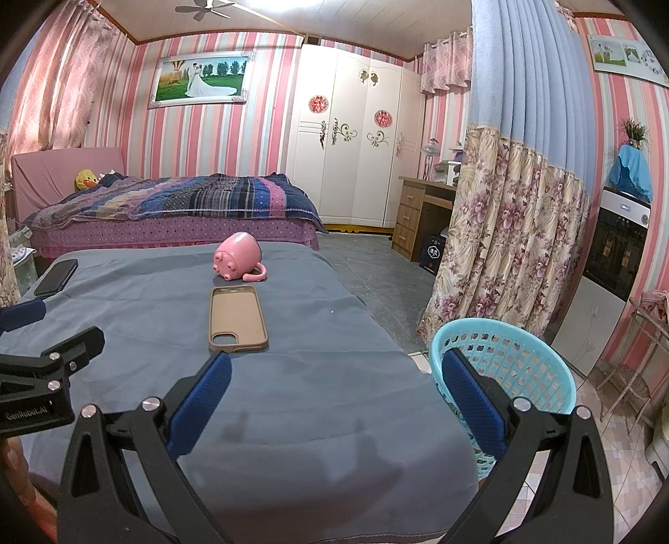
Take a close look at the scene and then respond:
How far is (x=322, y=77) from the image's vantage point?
216.5cm

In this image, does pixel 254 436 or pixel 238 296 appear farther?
pixel 238 296

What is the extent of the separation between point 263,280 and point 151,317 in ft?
0.710

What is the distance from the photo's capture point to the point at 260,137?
279.6cm

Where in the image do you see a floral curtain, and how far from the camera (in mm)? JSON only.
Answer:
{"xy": [510, 234], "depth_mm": 838}

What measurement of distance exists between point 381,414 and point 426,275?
1.938 metres

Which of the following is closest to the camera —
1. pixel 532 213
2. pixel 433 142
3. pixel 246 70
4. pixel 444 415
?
pixel 444 415

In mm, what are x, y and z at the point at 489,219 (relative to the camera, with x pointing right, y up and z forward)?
(566, 202, 807)

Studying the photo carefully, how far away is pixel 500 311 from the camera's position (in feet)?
3.237

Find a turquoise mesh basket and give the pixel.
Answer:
[505,368]

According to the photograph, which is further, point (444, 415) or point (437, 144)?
point (437, 144)

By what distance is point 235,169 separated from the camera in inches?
112.94

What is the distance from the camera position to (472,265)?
878mm

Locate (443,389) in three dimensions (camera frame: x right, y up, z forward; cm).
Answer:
(12.3, -13.0, 25.3)

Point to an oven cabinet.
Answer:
(614, 268)

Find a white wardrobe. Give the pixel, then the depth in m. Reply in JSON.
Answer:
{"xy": [355, 138], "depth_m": 2.555}

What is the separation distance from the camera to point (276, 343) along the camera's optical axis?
0.307 m

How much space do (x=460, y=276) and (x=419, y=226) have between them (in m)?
1.378

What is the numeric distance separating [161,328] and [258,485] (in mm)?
245

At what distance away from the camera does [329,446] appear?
188 millimetres

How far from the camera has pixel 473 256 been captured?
2.799 ft

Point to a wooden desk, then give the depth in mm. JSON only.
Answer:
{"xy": [417, 213], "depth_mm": 2158}
